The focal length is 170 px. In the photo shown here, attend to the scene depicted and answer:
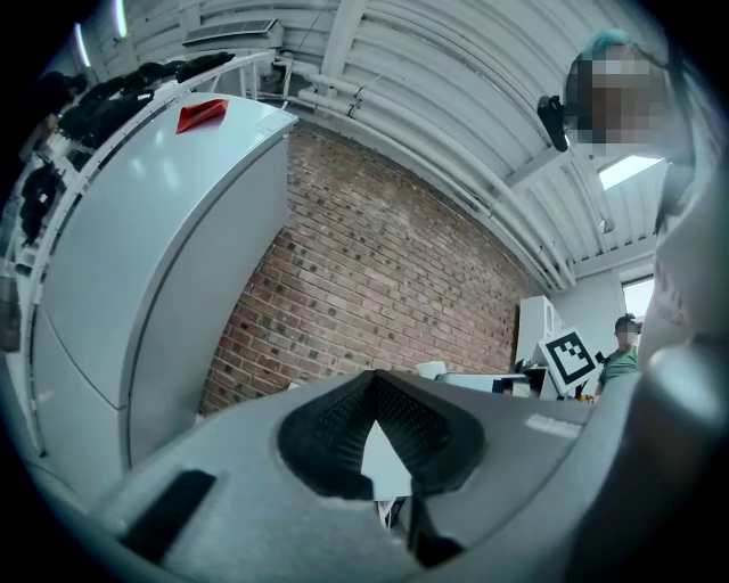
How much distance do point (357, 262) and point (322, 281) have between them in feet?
0.768

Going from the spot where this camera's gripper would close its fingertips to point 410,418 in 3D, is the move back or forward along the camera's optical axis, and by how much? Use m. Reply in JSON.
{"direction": "back", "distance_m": 0.036}

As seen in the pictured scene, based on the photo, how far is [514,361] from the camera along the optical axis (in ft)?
4.434

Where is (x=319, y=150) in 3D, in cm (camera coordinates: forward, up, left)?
(110.7, 107.8, 40.4)

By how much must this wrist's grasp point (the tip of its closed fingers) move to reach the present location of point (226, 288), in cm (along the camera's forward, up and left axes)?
(41.9, 5.1, 54.7)

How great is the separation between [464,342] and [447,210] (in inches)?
45.54

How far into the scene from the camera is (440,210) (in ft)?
4.572

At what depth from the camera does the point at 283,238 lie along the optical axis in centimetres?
88.3

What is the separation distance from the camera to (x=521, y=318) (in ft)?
4.533

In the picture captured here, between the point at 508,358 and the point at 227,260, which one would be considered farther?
the point at 508,358

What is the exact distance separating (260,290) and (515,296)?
2.275 metres

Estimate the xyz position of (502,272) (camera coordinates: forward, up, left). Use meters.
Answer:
(1.550, 0.162, -1.386)

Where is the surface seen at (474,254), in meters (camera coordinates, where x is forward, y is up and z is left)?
(1.420, 0.308, -0.943)

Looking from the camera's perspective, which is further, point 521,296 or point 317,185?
point 521,296

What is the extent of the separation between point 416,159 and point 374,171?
37.0cm

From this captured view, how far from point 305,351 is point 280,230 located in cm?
67.9

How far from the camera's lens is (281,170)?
1.646 feet

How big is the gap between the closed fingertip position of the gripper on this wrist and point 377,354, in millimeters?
877

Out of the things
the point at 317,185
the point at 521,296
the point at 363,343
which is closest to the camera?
the point at 363,343

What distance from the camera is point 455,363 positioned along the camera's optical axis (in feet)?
3.580

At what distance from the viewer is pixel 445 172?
1.262 metres

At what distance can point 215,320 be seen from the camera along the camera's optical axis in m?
0.532

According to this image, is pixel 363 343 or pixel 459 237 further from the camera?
pixel 459 237

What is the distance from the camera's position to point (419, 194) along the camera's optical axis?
1350 mm

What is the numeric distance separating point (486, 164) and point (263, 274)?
2161 millimetres

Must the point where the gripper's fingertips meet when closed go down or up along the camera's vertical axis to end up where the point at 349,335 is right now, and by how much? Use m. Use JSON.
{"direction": "down", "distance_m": 0.201}

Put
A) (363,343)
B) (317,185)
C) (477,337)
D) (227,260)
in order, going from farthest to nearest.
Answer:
(477,337)
(317,185)
(363,343)
(227,260)
